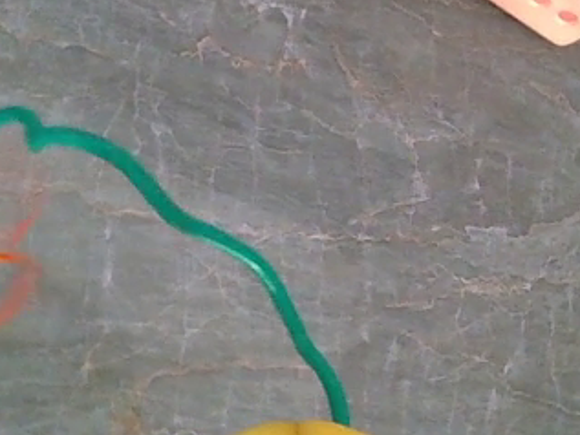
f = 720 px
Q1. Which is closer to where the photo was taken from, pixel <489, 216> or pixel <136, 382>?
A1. pixel <136, 382>

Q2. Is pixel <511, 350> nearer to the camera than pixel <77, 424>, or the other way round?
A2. pixel <77, 424>

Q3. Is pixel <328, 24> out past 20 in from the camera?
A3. no

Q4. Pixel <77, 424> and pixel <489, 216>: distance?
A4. roughly 7.0 in

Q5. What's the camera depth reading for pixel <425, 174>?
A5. roughly 11.4 in

